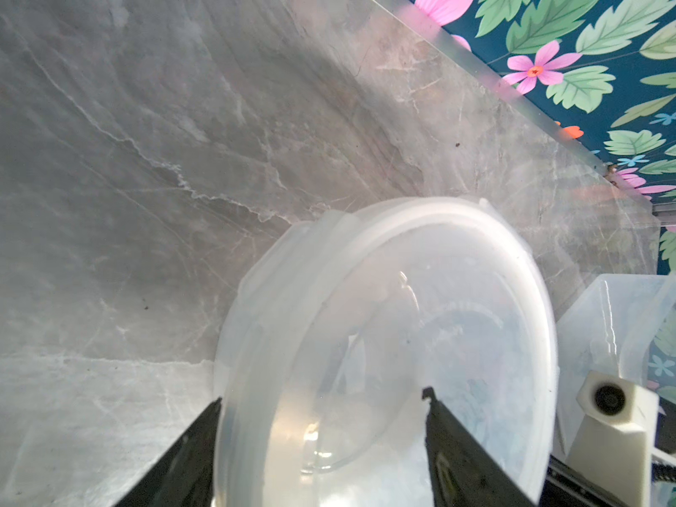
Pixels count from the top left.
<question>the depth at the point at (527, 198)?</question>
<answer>approx. 0.284 m</answer>
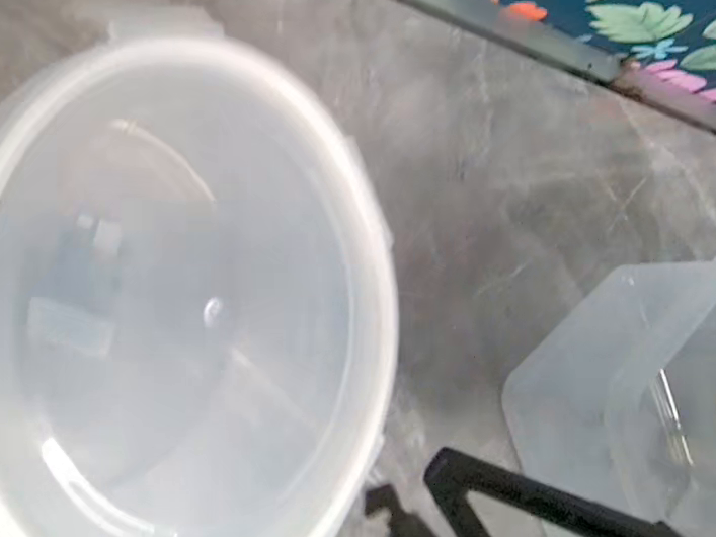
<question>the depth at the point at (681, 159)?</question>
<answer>approx. 0.604 m</answer>
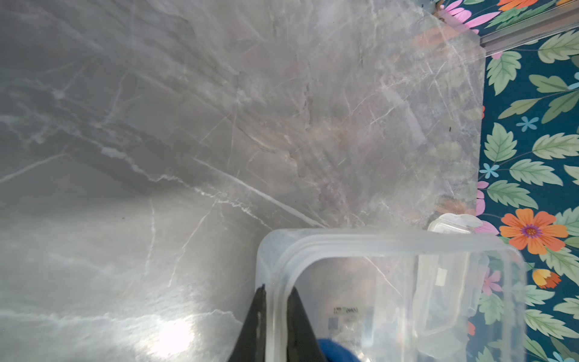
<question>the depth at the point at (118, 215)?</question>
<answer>approx. 0.116 m</answer>
